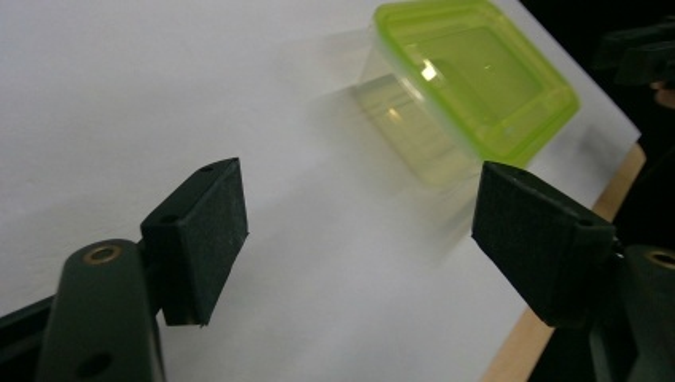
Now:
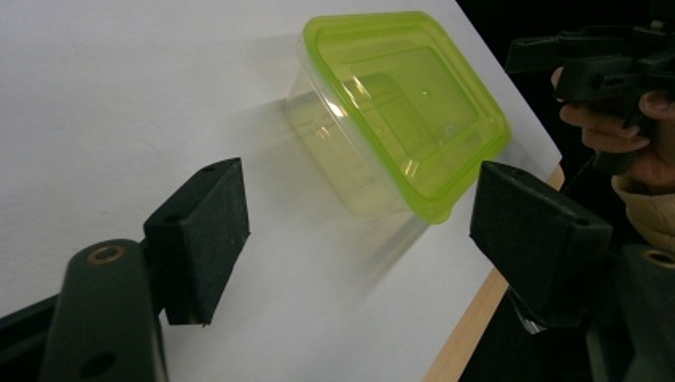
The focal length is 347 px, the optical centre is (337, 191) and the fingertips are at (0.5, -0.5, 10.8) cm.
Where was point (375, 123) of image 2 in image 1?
[449, 96]
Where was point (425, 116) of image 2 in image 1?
[491, 90]
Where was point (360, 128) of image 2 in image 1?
[433, 97]
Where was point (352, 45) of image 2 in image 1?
[416, 28]
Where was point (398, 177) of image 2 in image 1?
[476, 141]
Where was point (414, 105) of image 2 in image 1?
[479, 81]
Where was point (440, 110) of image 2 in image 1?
[504, 84]
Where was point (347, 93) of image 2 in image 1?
[417, 67]
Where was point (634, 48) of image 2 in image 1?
out of view
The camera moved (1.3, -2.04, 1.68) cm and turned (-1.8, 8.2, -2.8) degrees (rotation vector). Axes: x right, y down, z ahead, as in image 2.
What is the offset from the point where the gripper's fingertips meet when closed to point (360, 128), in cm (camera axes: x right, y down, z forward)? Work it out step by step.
Same point in image 1: (433, 97)
Lens distortion: small
Without the rotation = (433, 97) rotated by (1.8, -8.2, 2.8) degrees = (386, 92)
Parallax in y = 92 − 128 = -36 px
Pixels from centre = 92 − 191 = -99 px
Depth = (focal length × move down − pixels from centre × move ahead) / parallax = (347 × (-2.04) − (-99) × 1.68) / (-36) = (-707.88 − (-166.32)) / (-36) = -541.56 / (-36) = 15.0 cm
Right of the camera = (x − centre x) × depth / focal length = (360 − 337) × 15.0 / 347 = 1.0 cm
Down from the camera = (y − centre y) × depth / focal length = (128 − 191) × 15.0 / 347 = -2.7 cm
From the fingertips = (right, down, depth) − fingertips = (1.0, -2.7, 15.0) − (0.5, -0.5, 10.8) = (0.5, -2.2, 4.2) cm
Would closing now pinch that exact spot? no
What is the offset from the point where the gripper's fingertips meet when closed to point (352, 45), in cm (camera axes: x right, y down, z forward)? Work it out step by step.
Same point in image 1: (416, 28)
Lens distortion: small
Without the rotation = (416, 28) rotated by (1.8, -8.2, 2.8) degrees = (374, 21)
Parallax in y = 21 − 45 = -24 px
Pixels from centre = 21 − 191 = -170 px
Depth = (focal length × move down − pixels from centre × move ahead) / parallax = (347 × (-2.04) − (-170) × 1.68) / (-24) = (-707.88 − (-285.6)) / (-24) = -422.28 / (-24) = 17.6 cm
Right of the camera = (x − centre x) × depth / focal length = (352 − 337) × 17.6 / 347 = 0.8 cm
Down from the camera = (y − centre y) × depth / focal length = (45 − 191) × 17.6 / 347 = -7.4 cm
From the fingertips = (right, down, depth) − fingertips = (0.8, -7.4, 17.6) − (0.5, -0.5, 10.8) = (0.3, -6.9, 6.8) cm
Would closing now pinch that exact spot? no
